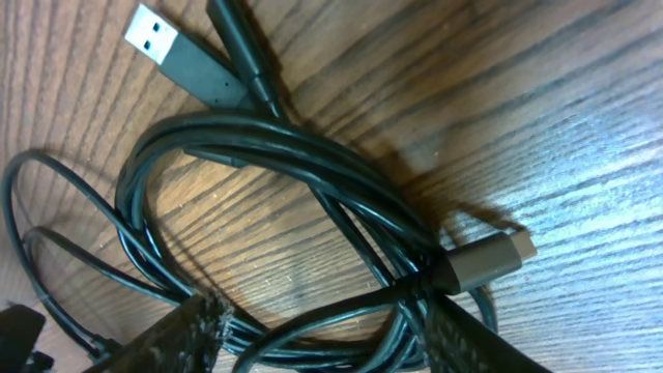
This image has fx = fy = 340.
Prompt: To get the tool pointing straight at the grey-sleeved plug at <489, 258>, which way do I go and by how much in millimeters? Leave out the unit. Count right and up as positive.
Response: 45, 13

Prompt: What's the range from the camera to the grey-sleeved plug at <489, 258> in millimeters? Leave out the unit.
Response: 94

